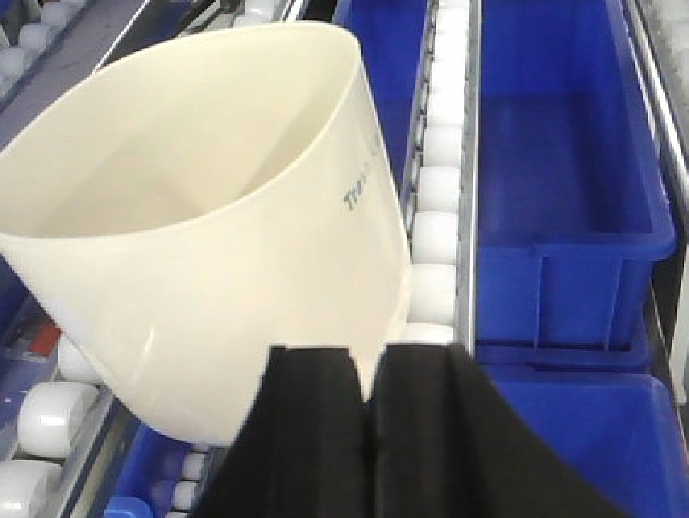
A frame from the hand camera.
1. Camera-to-pixel <104, 201> range (centimetres)?
31.7 cm.
2. how far is it pixel <104, 201> to the white bin at <205, 258>
In centimetres, please.
11.1 cm.
3. Under 15 cm from the camera, pixel <146, 89>? Answer yes or no.
No.
4. Depth to the white bin at <205, 258>, please. In centimetres, please.
22.6 cm.
5. Estimate the distance between the camera and pixel <322, 391>. In centimetres, please.
10.3 cm.
